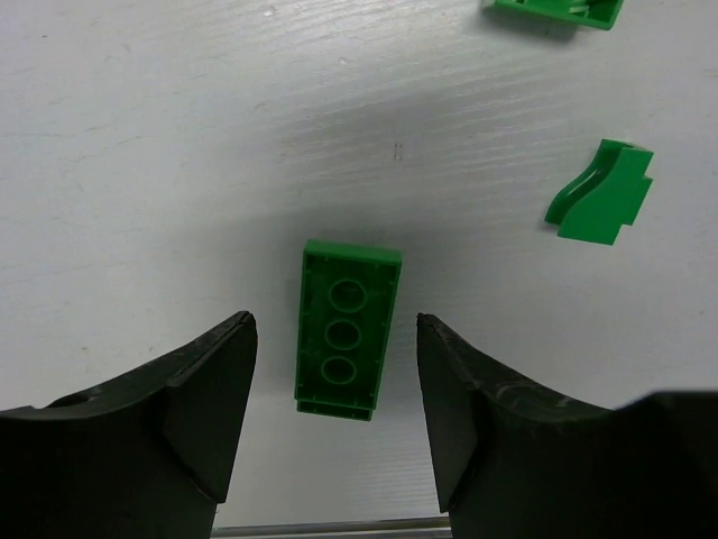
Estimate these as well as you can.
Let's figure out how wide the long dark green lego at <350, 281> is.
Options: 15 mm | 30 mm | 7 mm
30 mm
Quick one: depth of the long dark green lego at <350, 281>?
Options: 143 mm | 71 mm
143 mm
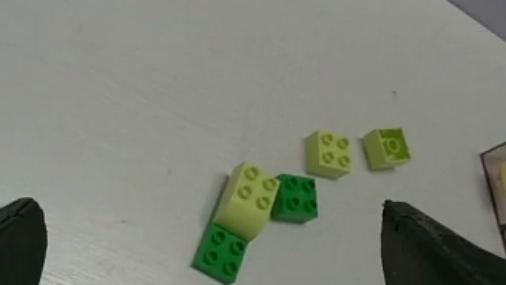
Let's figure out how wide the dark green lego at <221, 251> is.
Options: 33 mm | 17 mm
33 mm
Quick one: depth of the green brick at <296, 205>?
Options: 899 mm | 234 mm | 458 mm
458 mm
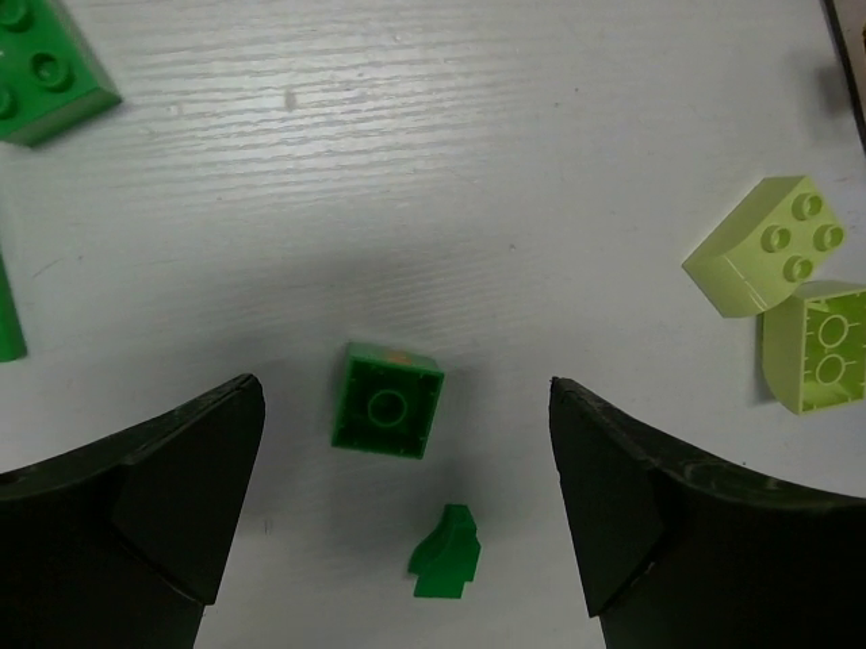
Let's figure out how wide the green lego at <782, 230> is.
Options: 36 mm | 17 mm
36 mm
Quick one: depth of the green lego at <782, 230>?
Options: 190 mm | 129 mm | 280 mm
190 mm
